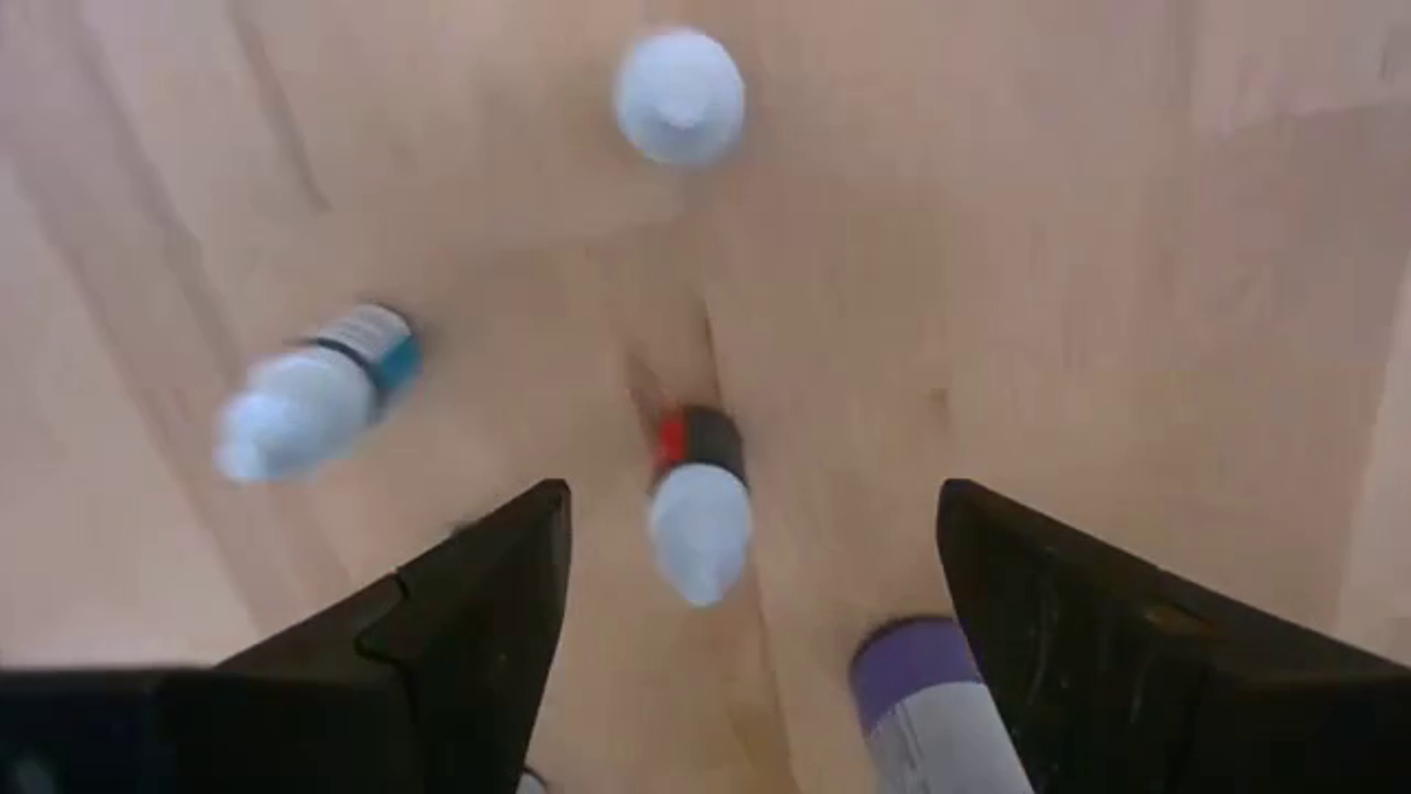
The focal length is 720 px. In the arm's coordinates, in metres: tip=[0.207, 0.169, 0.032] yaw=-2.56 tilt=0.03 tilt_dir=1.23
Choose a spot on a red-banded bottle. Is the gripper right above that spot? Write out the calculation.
Red-banded bottle: pixel (695, 506)
Where the gripper would land: (759, 410)
Offset right in the image ≈ -0.012 m
Offset up in the image ≈ -0.003 m
Image right, in the arm's axes = (cos(yaw), sin(yaw)) = (cos(-2.56), sin(-2.56)) = (-0.836, -0.549)
Image up, in the arm's axes = (-sin(yaw), cos(yaw)) = (0.549, -0.836)
Move = offset right * image right + offset up * image up = -0.012 * (-0.836, -0.549) + (-0.003) * (0.549, -0.836) = (0.008, 0.009) m
Target = tip + move = (0.207, 0.169) + (0.008, 0.009) = (0.215, 0.178) m
Length of the move = sqrt(0.008^2 + 0.009^2) = 0.012 m
Lined up (within 0.02 m)? 0.012 < 0.02, so yes
